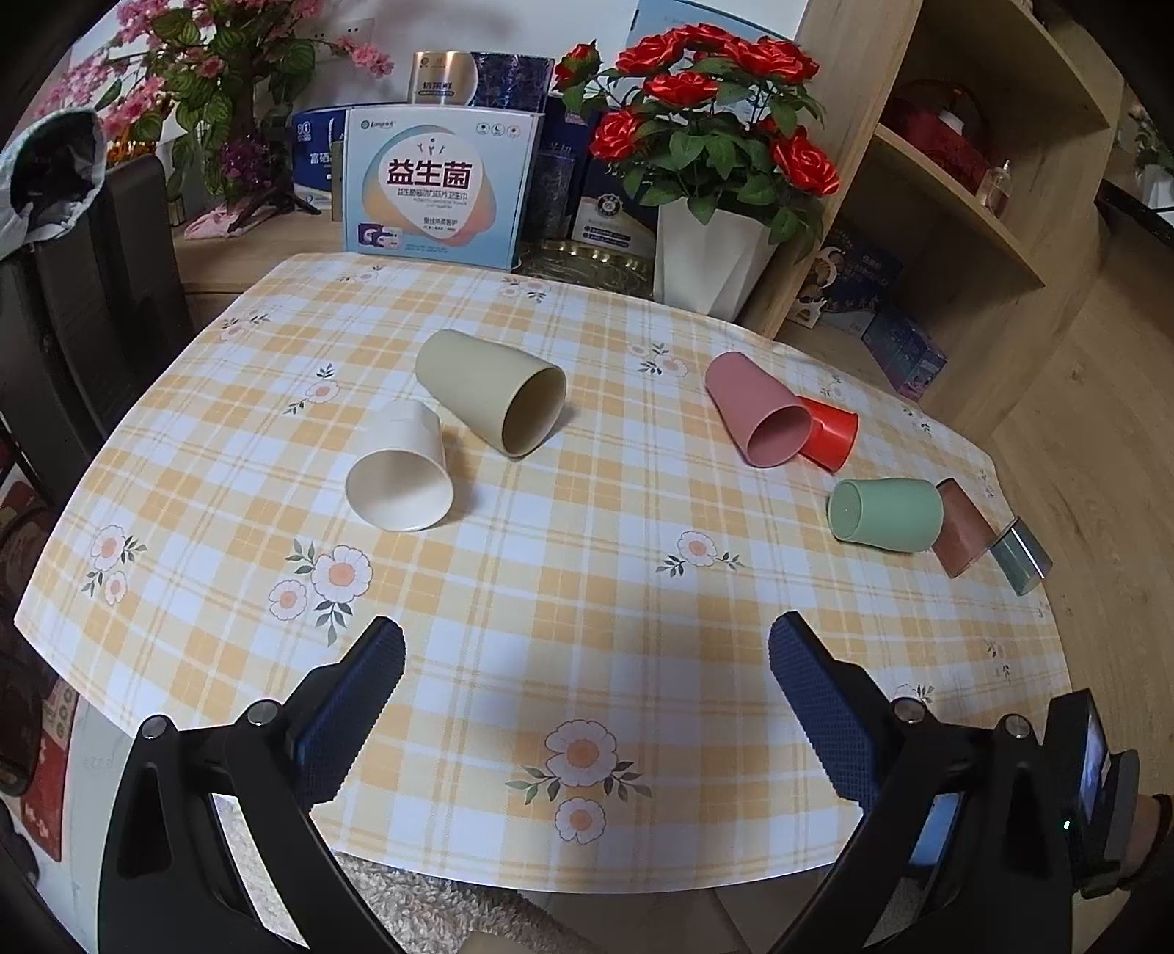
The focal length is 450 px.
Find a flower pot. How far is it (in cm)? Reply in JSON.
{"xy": [711, 266], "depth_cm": 48.8}
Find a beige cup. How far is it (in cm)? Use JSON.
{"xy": [499, 389], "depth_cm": 28.4}
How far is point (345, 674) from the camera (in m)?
0.080
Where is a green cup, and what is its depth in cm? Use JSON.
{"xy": [899, 514], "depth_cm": 32.2}
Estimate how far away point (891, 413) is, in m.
0.562
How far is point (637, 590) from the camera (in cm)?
28.4
